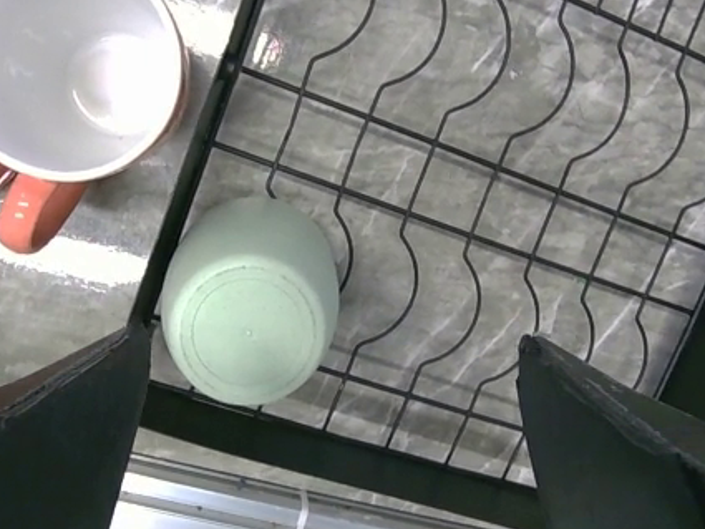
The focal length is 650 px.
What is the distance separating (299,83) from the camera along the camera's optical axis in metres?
0.331

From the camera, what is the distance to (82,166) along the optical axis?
0.776 ft

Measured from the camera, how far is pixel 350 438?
0.366 metres

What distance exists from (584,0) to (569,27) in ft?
0.052

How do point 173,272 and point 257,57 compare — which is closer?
point 173,272

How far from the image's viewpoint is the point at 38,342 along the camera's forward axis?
336 millimetres

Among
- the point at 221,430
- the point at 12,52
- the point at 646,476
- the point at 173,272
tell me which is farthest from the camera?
the point at 221,430

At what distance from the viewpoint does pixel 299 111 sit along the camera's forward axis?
33.3 cm

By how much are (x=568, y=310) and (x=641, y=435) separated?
297 mm

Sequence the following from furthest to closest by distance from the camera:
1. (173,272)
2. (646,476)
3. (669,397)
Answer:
1. (669,397)
2. (173,272)
3. (646,476)

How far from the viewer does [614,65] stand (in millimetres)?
351

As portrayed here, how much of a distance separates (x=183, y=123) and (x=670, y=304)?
28.0cm

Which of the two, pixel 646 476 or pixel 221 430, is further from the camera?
pixel 221 430

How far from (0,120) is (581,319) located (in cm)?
30.6

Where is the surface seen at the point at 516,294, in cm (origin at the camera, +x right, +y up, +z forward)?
(9.2, -1.7, 36.5)

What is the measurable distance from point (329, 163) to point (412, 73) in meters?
0.062

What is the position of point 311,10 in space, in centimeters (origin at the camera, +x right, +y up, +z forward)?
(-2.1, 12.7, 32.6)

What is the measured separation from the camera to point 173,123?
0.247m

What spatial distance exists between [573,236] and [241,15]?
0.215 meters

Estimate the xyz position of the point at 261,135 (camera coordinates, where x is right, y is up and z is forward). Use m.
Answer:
(-0.047, 0.066, 0.332)

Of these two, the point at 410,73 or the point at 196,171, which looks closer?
the point at 196,171

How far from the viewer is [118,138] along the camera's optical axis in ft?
1.029

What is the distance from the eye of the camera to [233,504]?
0.365 meters
